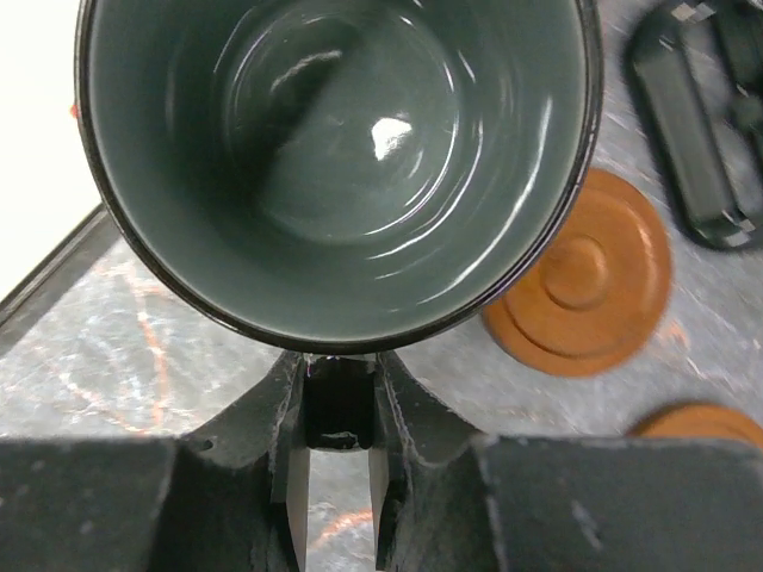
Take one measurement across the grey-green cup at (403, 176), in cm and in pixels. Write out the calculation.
Actual size ≈ 9.4 cm
Edges: (94, 176), (582, 176)
Size in pixels = 582 - 94 = 488 px
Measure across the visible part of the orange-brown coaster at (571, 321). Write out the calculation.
Actual size ≈ 10.6 cm
Edges: (533, 367), (654, 209)
Size in pixels = √((654 - 533)² + (367 - 209)²) = 199 px
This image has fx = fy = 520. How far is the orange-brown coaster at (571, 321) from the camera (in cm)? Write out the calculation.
Distance from the camera = focal length · actual size / size in pixels = 520 · 10.6 / 199 = 27.7 cm
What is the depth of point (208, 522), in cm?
4.1
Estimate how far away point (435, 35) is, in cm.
13.9
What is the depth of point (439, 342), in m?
0.27
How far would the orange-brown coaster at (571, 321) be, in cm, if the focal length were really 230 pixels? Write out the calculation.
Distance from the camera = focal length · actual size / size in pixels = 230 · 10.6 / 199 = 12.3 cm
